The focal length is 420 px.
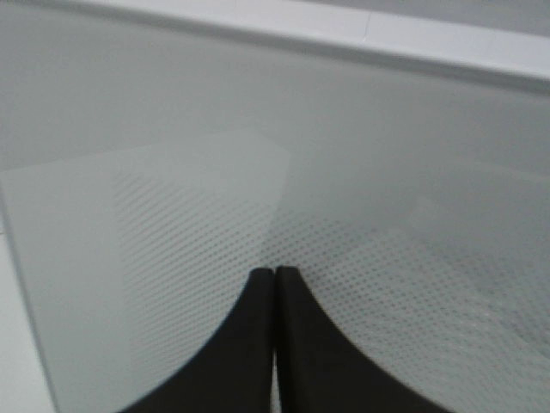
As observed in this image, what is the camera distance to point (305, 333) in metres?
0.083

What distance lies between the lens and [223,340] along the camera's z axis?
0.266 ft

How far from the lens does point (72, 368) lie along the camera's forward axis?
17.1 centimetres

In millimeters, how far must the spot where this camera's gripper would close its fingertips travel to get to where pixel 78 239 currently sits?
71

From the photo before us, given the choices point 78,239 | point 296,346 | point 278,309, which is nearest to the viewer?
point 296,346

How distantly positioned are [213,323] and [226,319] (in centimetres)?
5.8

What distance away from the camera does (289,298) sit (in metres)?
0.097

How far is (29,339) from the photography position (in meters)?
0.304

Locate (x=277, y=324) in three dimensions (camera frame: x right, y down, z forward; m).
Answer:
(0.001, 0.032, 0.101)

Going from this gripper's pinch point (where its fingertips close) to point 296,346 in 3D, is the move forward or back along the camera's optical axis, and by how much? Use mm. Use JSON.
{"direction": "back", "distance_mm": 42}

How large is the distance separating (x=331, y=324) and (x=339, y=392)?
0.079ft

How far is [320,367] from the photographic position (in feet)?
0.234

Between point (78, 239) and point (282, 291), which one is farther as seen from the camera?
point (78, 239)

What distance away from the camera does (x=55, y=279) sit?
0.153 m

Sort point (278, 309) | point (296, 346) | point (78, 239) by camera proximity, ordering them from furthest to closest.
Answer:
point (78, 239)
point (278, 309)
point (296, 346)

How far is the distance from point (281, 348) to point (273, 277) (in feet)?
0.064

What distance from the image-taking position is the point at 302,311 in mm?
91

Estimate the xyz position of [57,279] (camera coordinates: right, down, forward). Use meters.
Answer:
(-0.077, 0.032, 0.152)

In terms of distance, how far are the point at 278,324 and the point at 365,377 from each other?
0.113 feet

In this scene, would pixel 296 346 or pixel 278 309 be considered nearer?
pixel 296 346

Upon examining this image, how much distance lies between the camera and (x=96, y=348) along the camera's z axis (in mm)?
161

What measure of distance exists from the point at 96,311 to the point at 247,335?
0.093 metres

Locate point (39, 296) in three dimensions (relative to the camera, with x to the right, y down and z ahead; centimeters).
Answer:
(-8.6, 4.0, 15.7)

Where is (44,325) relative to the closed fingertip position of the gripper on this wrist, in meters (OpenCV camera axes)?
(-0.087, 0.021, 0.043)

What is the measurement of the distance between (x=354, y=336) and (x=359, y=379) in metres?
0.062
